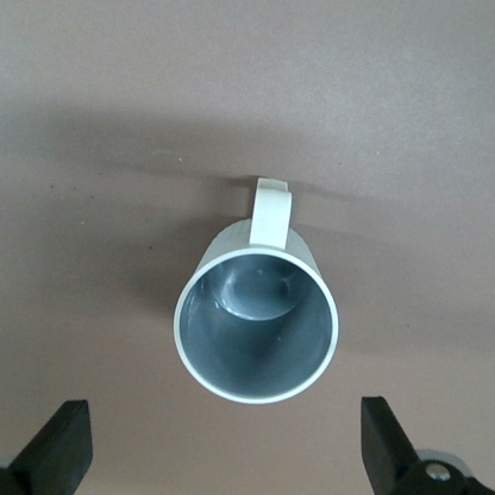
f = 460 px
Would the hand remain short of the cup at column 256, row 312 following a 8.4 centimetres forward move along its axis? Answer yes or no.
Yes
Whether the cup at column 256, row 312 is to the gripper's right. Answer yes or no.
Yes
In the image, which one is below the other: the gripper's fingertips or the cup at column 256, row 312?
The gripper's fingertips
